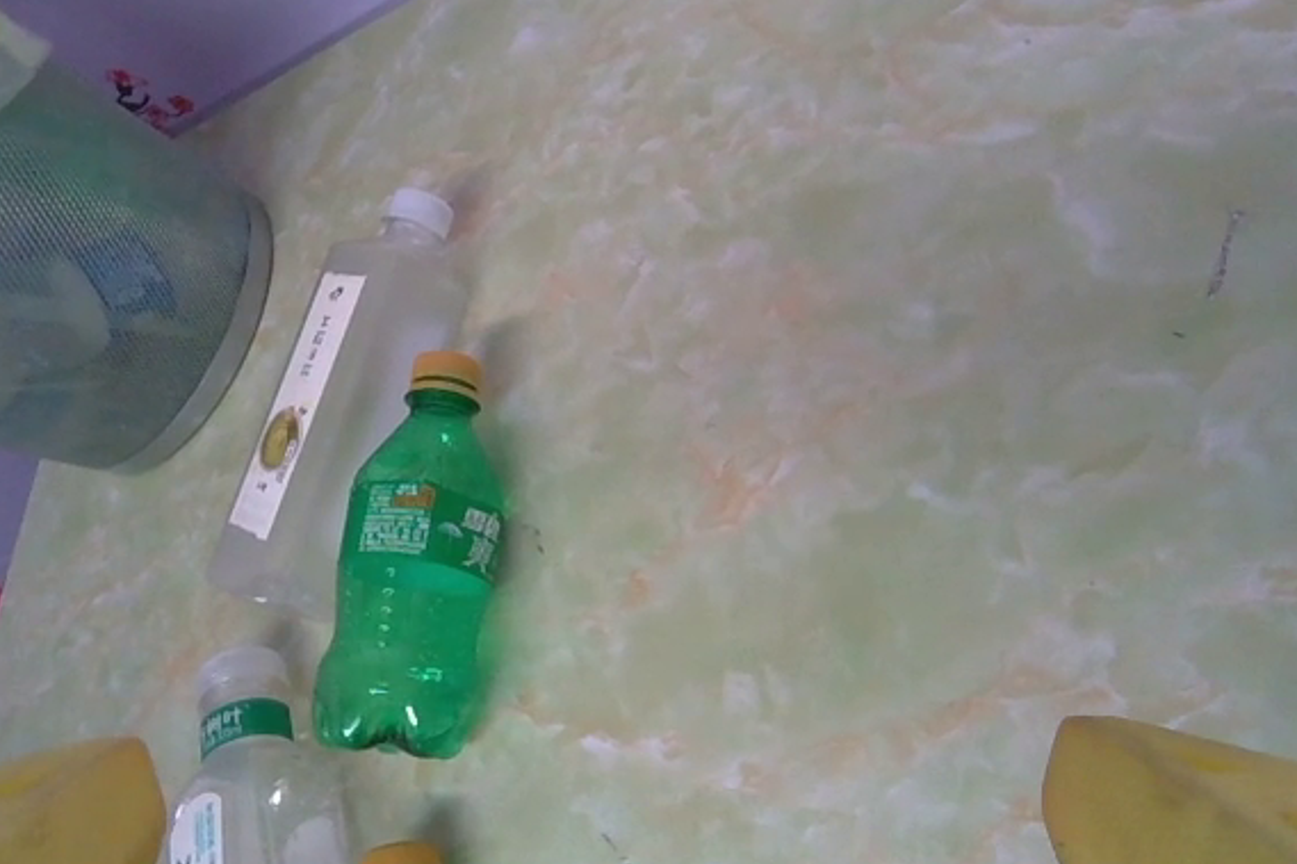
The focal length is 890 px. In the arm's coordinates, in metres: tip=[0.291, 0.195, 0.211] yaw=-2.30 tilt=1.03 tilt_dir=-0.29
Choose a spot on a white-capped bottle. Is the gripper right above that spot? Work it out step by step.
White-capped bottle: pixel (386, 304)
Going straight down, the gripper lands at: (1025, 812)
Offset right in the picture ≈ -0.207 m
Offset up in the picture ≈ 0.216 m
Picture right, in the arm's axes = (cos(yaw), sin(yaw)) = (cos(-2.30), sin(-2.30)) = (-0.666, -0.746)
Picture up, in the arm's axes = (-sin(yaw), cos(yaw)) = (0.746, -0.666)
Move = offset right · picture right + offset up · picture up = -0.207 · (-0.666, -0.746) + 0.216 · (0.746, -0.666) = (0.299, 0.011) m
New position = tip + move = (0.291, 0.195) + (0.299, 0.011) = (0.590, 0.206) m
Length of the move = √(0.299² + 0.011²) = 0.299 m
Lined up (within 0.02 m)? 0.299 ≥ 0.02, so no
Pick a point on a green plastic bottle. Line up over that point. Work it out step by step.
Green plastic bottle: pixel (427, 509)
Going straight down, the gripper lands at: (1025, 812)
Offset right in the picture ≈ -0.175 m
Offset up in the picture ≈ 0.112 m
Picture right, in the arm's axes = (cos(yaw), sin(yaw)) = (cos(-2.30), sin(-2.30)) = (-0.666, -0.746)
Picture up, in the arm's axes = (-sin(yaw), cos(yaw)) = (0.746, -0.666)
Move = offset right · picture right + offset up · picture up = -0.175 · (-0.666, -0.746) + 0.112 · (0.746, -0.666) = (0.200, 0.056) m
New position = tip + move = (0.291, 0.195) + (0.200, 0.056) = (0.491, 0.251) m
Length of the move = √(0.200² + 0.056²) = 0.208 m
Lined up already (within 0.02 m)? 0.208 ≥ 0.02, so no
